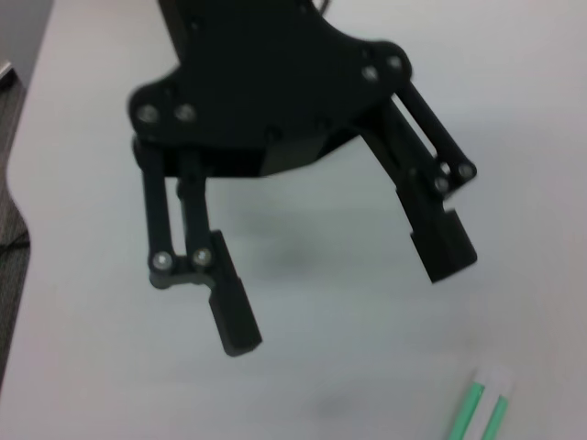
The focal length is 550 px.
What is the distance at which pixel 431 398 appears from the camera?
227 millimetres

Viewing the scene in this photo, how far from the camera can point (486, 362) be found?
0.768ft

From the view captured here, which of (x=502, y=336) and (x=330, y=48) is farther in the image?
(x=502, y=336)

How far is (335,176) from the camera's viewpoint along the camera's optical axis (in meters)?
0.29

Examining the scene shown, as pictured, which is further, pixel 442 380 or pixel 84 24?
pixel 84 24

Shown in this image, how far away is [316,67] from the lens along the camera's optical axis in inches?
6.02

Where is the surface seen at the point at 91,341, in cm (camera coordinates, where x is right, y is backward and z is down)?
(-9.2, -24.8, 5.3)

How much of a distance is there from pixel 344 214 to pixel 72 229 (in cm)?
13.7

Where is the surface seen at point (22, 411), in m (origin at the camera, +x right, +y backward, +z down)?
(-0.115, -0.233, 0.079)

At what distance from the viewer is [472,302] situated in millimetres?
250

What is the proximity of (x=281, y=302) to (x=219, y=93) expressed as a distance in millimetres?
130

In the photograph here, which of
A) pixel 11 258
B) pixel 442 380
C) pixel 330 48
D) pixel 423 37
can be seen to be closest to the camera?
pixel 330 48

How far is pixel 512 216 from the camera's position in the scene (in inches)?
10.79

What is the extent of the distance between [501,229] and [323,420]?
0.410 feet

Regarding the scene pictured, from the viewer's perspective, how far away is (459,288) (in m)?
0.25

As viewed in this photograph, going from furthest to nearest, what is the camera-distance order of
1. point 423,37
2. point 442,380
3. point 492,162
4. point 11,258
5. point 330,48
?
point 11,258
point 423,37
point 492,162
point 442,380
point 330,48

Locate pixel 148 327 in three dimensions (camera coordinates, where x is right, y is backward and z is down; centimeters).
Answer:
(-6.8, -25.0, 4.8)

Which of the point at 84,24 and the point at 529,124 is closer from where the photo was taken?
the point at 529,124

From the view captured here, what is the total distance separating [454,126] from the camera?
309 millimetres

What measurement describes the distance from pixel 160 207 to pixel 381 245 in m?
0.15

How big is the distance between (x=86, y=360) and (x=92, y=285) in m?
0.04

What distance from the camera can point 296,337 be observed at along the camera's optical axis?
0.24 meters

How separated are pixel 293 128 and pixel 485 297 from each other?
14.7 centimetres
